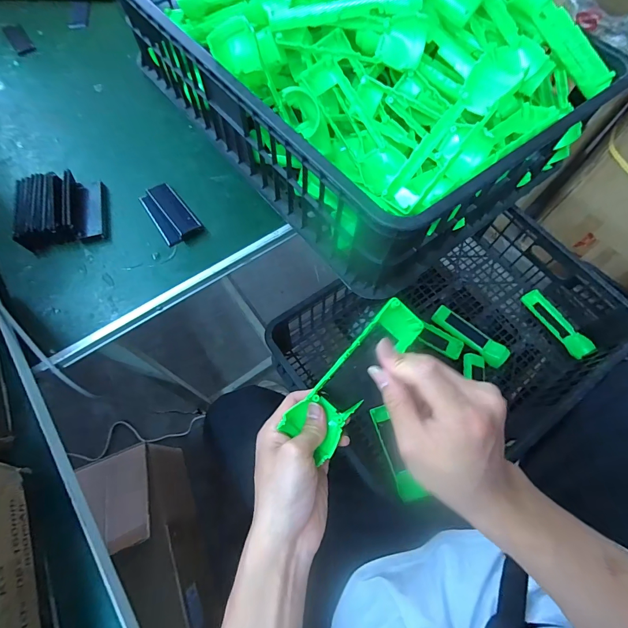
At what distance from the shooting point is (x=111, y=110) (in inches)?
22.23

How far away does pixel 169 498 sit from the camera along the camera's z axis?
828 mm

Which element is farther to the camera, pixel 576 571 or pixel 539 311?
pixel 539 311

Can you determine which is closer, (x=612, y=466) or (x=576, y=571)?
(x=576, y=571)

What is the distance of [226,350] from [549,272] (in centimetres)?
92.7

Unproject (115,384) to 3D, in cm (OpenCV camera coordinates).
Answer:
(-62.7, 22.1, 111.7)

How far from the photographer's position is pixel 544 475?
0.533 m

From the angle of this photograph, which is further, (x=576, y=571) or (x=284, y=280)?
(x=284, y=280)

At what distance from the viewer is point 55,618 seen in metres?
0.269

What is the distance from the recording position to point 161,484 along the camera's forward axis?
815mm

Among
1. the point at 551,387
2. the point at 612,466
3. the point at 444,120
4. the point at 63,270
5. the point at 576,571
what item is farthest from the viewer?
the point at 551,387

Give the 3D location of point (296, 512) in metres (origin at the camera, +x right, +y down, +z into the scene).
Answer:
(-0.013, 0.147, 0.263)

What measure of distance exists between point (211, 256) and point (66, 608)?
1.174 ft

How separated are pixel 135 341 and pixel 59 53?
0.790 meters

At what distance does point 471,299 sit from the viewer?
0.811 m

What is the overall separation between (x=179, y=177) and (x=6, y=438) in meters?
0.368

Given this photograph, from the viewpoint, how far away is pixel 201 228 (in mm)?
459

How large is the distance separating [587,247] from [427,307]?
746 millimetres

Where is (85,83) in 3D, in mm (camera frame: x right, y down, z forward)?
(-377, -380, 585)

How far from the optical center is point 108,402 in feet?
3.589

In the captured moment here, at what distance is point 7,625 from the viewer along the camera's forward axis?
0.694 ft

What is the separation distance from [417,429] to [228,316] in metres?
1.024

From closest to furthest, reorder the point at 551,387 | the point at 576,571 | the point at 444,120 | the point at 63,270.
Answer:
the point at 576,571, the point at 444,120, the point at 63,270, the point at 551,387
